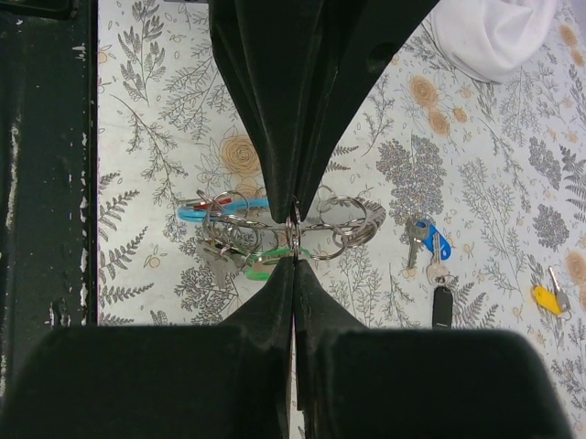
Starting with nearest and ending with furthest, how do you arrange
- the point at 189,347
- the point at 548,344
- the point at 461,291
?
the point at 189,347, the point at 461,291, the point at 548,344

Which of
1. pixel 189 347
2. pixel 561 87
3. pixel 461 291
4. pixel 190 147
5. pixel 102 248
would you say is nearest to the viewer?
pixel 189 347

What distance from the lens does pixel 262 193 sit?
1.008ft

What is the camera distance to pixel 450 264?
1.190ft

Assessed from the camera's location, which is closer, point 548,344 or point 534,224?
point 548,344

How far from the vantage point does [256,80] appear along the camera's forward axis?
9.6 centimetres

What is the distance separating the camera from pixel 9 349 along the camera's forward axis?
0.723ft

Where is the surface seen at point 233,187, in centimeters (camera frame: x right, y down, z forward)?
(-5.3, -3.0, 30.0)

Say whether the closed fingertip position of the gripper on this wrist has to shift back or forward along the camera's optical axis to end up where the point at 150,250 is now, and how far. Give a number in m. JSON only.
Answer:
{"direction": "forward", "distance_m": 0.116}

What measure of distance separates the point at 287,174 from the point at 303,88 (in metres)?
0.034

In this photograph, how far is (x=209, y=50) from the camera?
323mm

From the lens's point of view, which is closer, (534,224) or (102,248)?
(102,248)

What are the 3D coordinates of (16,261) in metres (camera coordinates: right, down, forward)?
(-0.184, 0.025, 0.233)

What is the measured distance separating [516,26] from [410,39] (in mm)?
128

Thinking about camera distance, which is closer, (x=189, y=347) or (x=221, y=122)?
(x=189, y=347)

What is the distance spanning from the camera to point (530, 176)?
443 mm

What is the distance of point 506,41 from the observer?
0.424 metres

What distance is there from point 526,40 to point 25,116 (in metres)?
0.525

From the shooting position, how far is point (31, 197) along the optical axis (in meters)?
0.245

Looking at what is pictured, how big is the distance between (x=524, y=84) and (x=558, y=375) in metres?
0.370

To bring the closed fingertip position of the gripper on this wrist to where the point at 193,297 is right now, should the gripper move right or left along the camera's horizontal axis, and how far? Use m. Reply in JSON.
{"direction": "left", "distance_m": 0.076}

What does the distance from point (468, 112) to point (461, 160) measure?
7.1 centimetres

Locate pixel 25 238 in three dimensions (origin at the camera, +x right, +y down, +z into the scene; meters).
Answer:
(-0.182, 0.010, 0.238)

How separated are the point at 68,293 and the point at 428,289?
301 millimetres

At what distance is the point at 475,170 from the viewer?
41.0 cm

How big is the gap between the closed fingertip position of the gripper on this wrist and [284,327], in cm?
6.9

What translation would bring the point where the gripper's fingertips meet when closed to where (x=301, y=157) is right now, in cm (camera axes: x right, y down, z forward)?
(0.3, -4.2, -2.4)
